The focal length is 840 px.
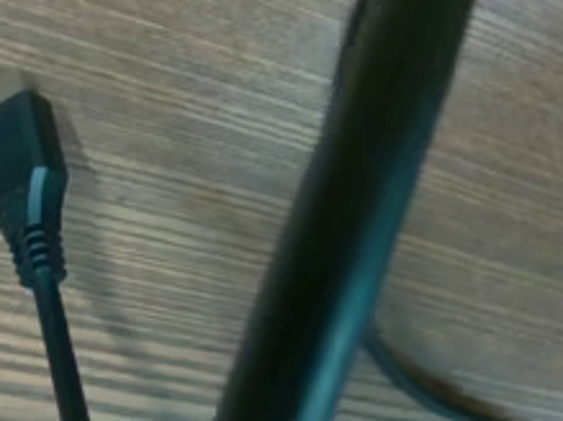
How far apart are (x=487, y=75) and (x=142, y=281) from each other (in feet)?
0.37

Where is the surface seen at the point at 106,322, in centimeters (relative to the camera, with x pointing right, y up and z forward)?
(-4.7, -3.0, 21.9)

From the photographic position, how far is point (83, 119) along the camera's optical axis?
205mm

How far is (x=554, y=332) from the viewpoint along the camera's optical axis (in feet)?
0.95

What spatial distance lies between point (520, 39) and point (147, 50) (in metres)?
0.11

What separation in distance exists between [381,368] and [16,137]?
0.14m

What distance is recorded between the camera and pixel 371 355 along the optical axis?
0.26 meters

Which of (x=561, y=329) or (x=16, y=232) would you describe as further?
(x=561, y=329)

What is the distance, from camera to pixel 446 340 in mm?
270

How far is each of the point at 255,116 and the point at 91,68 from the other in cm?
4.6

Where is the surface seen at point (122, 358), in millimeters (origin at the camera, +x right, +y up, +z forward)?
(-44, -40, 223)

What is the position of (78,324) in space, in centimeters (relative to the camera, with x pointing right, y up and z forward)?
(-5.4, -3.0, 21.5)

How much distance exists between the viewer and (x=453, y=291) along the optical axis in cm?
26.7

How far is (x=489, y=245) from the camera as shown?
0.27 m

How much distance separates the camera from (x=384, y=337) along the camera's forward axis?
0.851 feet

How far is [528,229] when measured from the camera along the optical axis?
0.27m

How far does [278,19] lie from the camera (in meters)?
0.22

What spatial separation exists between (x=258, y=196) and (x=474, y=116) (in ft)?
0.23

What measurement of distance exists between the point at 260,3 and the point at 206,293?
7.7cm
